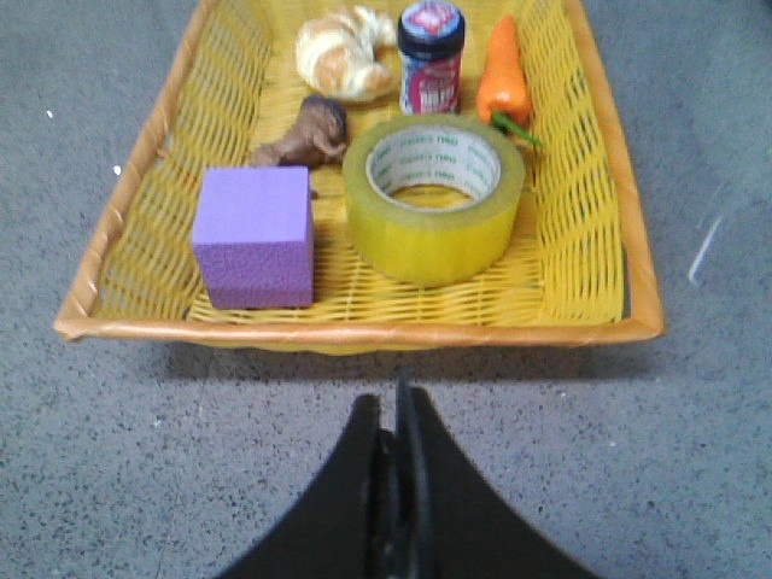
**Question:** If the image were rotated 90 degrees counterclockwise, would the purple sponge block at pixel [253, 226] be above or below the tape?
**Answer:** Below

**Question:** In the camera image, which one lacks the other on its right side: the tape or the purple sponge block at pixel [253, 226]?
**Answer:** The tape

